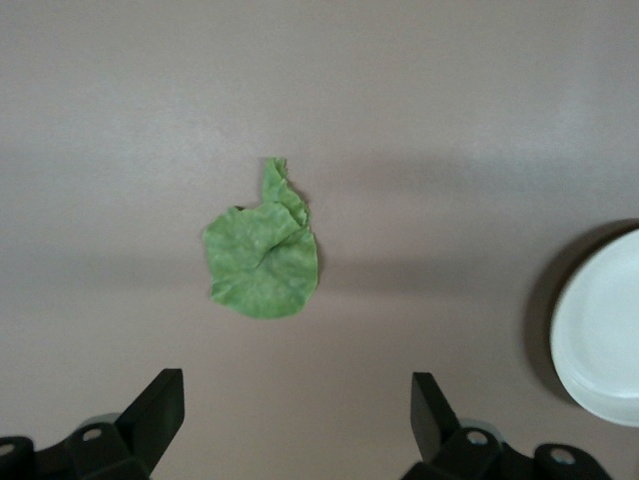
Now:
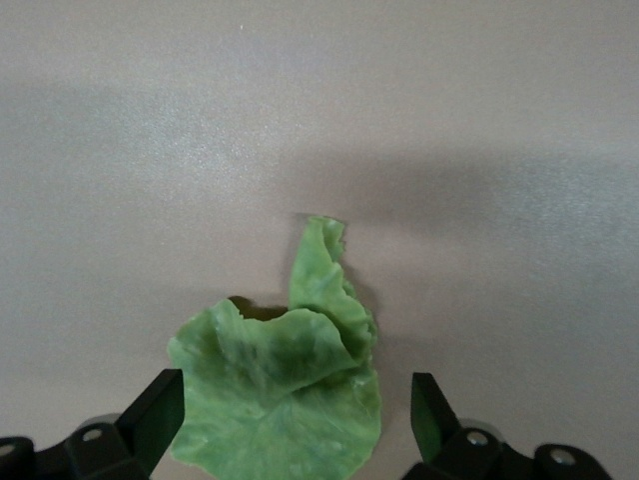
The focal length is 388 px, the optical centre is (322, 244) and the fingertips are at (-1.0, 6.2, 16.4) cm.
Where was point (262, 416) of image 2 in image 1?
[256, 265]
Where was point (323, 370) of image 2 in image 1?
[284, 234]
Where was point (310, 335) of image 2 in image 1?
[275, 215]
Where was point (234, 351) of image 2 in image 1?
[237, 232]
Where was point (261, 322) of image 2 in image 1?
[249, 211]
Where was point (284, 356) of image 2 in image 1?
[263, 230]
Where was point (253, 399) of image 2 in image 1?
[250, 256]
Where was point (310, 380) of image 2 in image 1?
[278, 240]
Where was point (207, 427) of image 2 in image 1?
[228, 280]
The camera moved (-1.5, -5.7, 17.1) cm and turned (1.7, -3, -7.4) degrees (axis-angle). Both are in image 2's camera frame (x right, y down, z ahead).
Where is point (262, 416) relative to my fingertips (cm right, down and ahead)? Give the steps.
Match in image 1: (256, 265)
Lens distortion: small
Without the rotation = (256, 265) rotated by (-1.7, 3, 7.4) degrees = (274, 269)
Disparity in y = 269 - 416 = -147 px
Pixels from centre = 269 - 244 = 25 px
Depth = (focal length * move down - pixels from centre * move ahead) / disparity = (388 * (-5.7) - 25 * 17.1) / (-147) = (-2211.6 - 427.5) / (-147) = -2639.1 / (-147) = 18.0 cm
Right of the camera = (x - centre x) * depth / focal length = (262 - 322) * 18.0 / 388 = -2.8 cm
Down from the camera = (y - centre y) * depth / focal length = (416 - 244) * 18.0 / 388 = 8.0 cm
From the fingertips = (right, down, depth) - fingertips = (-2.8, 8.0, 18.0) - (-1.0, 6.2, 16.4) = (-1.8, 1.8, 1.6) cm
Is that point where the fingertips would close? no
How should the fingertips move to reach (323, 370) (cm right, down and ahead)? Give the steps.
Match in image 1: (284, 234)
Lens distortion: small
Without the rotation = (284, 234) rotated by (-1.7, 3, 7.4) degrees = (305, 242)
Disparity in y = 242 - 370 = -128 px
Pixels from centre = 242 - 244 = -2 px
Depth = (focal length * move down - pixels from centre * move ahead) / disparity = (388 * (-5.7) - (-2) * 17.1) / (-128) = (-2211.6 - (-34.2)) / (-128) = -2177.4 / (-128) = 17.0 cm
Right of the camera = (x - centre x) * depth / focal length = (323 - 322) * 17.0 / 388 = 0.0 cm
Down from the camera = (y - centre y) * depth / focal length = (370 - 244) * 17.0 / 388 = 5.5 cm
From the fingertips = (right, down, depth) - fingertips = (0.0, 5.5, 17.0) - (-1.0, 6.2, 16.4) = (1.0, -0.7, 0.6) cm
Is that point where the fingertips would close? maybe
